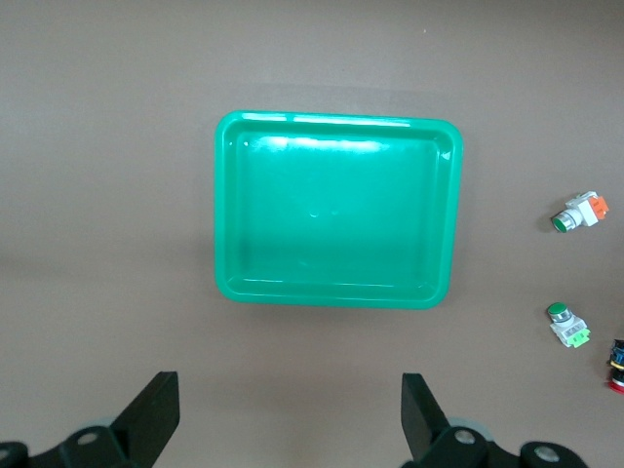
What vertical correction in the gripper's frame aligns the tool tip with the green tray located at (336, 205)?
up: 7.6 centimeters
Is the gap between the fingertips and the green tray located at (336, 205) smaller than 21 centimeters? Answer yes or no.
no
